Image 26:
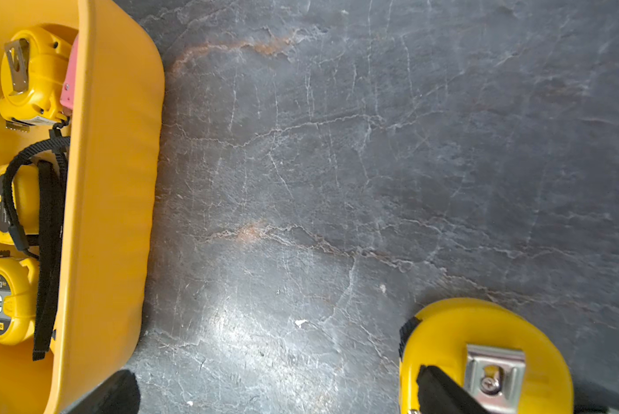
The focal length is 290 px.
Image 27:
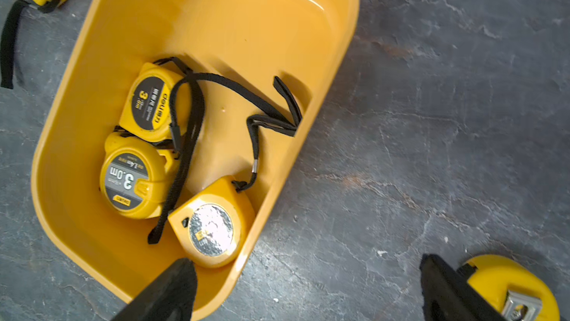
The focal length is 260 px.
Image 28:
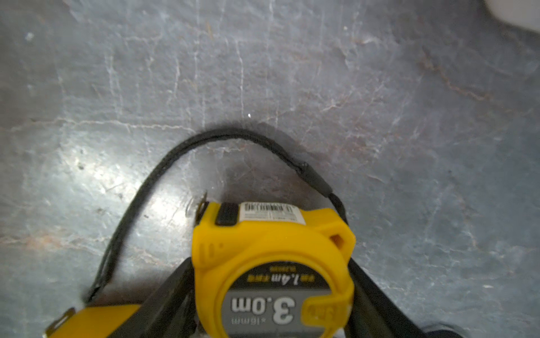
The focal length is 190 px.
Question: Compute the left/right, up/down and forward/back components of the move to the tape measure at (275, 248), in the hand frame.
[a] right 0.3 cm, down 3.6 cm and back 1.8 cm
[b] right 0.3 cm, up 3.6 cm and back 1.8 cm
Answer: [b]

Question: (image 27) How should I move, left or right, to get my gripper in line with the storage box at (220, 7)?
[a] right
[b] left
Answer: [b]

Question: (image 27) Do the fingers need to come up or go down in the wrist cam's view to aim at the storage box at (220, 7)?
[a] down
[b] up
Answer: [b]

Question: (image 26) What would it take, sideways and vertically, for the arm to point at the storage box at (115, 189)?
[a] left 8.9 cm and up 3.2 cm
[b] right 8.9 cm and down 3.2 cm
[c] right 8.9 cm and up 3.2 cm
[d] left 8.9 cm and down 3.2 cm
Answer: [a]

